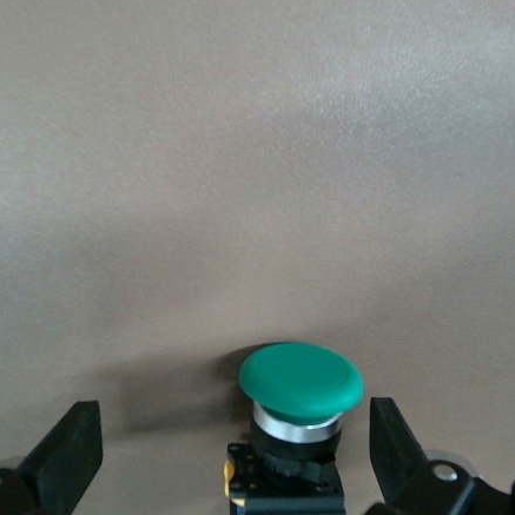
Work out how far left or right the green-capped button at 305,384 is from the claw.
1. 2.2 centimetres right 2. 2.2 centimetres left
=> 1
